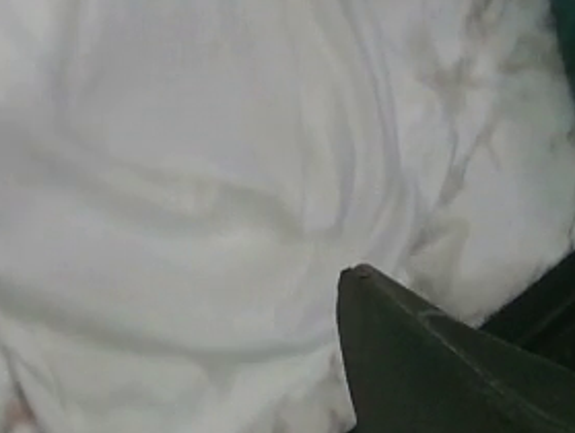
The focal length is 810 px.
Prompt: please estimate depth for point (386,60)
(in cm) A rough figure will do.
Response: 40cm

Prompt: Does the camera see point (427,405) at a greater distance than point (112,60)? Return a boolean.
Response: false

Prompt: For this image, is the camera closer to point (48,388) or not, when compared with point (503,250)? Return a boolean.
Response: true

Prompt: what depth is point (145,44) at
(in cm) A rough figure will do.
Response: 31cm

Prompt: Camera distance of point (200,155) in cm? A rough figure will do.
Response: 33cm

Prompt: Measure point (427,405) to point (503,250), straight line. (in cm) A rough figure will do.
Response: 35cm

